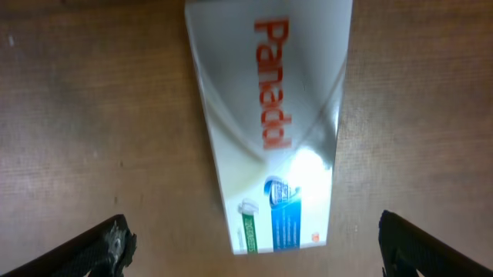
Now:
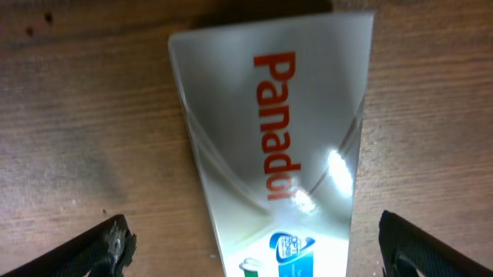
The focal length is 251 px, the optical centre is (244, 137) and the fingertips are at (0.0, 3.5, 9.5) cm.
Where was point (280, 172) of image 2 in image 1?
[274, 125]
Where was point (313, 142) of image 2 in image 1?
[302, 100]
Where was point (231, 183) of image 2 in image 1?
[233, 131]
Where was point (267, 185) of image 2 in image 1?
[263, 135]
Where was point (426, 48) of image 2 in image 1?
[405, 24]
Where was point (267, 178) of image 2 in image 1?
[263, 129]
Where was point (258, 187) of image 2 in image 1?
[255, 137]
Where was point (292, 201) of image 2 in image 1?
[284, 151]
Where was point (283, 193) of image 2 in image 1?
[276, 143]
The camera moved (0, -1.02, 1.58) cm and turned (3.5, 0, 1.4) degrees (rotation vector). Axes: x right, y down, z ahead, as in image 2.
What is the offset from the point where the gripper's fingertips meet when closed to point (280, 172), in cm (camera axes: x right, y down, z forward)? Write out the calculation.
In image 1: (274, 125)
Lens distortion: small
Without the rotation = (274, 125) rotated by (-3.5, 0, -1.4) degrees = (274, 140)
Parallax in y = 140 - 172 = -32 px
Pixels from centre = 140 - 137 = 3 px
Depth = (focal length * move down - pixels from centre * move ahead) / parallax = (251 * (-1.02) - 3 * 1.58) / (-32) = (-256.02 - 4.74) / (-32) = -260.76 / (-32) = 8.1 cm
Right of the camera = (x - centre x) * depth / focal length = (280 - 244) * 8.1 / 251 = 1.2 cm
Down from the camera = (y - centre y) * depth / focal length = (172 - 137) * 8.1 / 251 = 1.1 cm
From the fingertips = (right, down, depth) - fingertips = (1.2, 1.1, 8.1) - (0.0, 3.5, 9.5) = (1.2, -2.4, -1.4) cm
Between the fingers? no
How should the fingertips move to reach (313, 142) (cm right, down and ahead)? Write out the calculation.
In image 1: (302, 100)
Lens distortion: small
Without the rotation = (302, 100) rotated by (-3.5, 0, -1.4) degrees = (301, 114)
Parallax in y = 114 - 142 = -28 px
Pixels from centre = 114 - 137 = -23 px
Depth = (focal length * move down - pixels from centre * move ahead) / parallax = (251 * (-1.02) - (-23) * 1.58) / (-28) = (-256.02 - (-36.34)) / (-28) = -219.68 / (-28) = 7.8 cm
Right of the camera = (x - centre x) * depth / focal length = (313 - 244) * 7.8 / 251 = 2.1 cm
Down from the camera = (y - centre y) * depth / focal length = (142 - 137) * 7.8 / 251 = 0.2 cm
From the fingertips = (right, down, depth) - fingertips = (2.1, 0.2, 7.8) - (0.0, 3.5, 9.5) = (2.1, -3.3, -1.7) cm
Between the fingers? no
